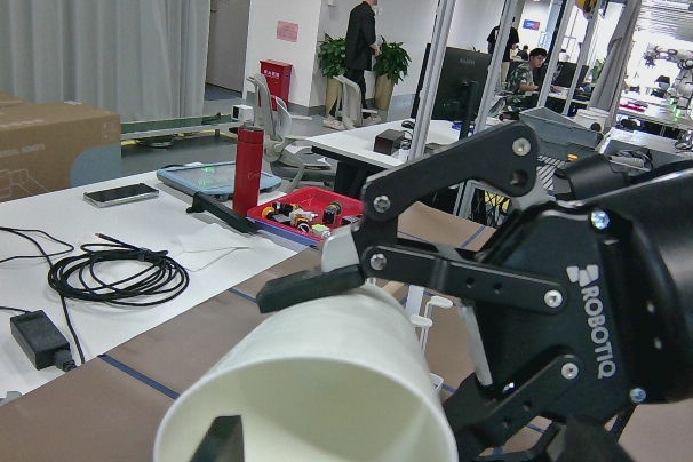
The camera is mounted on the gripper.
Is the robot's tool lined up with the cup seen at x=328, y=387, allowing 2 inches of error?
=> yep
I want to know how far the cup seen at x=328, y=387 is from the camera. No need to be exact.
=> roughly 6 inches
